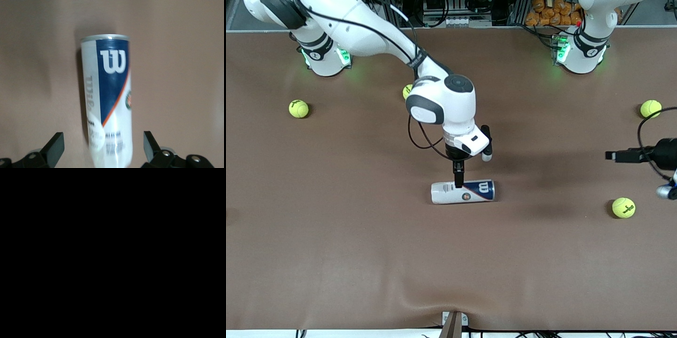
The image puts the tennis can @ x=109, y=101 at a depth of 19.0 cm.
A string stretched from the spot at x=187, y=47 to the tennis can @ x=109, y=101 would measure 23.7 cm.
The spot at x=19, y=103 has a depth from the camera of 21.1 cm.
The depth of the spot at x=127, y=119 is 20.9 cm.
